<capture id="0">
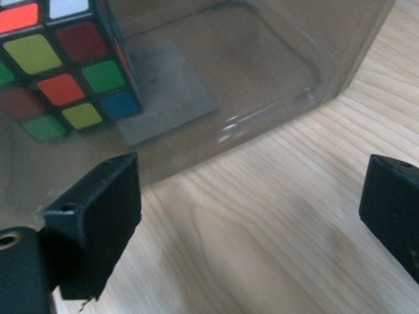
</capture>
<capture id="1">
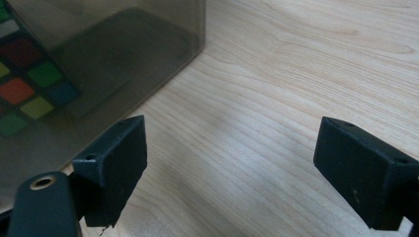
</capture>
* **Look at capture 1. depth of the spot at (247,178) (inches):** 4.9
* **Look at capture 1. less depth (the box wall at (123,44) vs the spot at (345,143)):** spot at (345,143)
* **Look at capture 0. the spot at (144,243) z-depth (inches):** 4.7
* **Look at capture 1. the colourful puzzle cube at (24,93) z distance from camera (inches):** 3.8
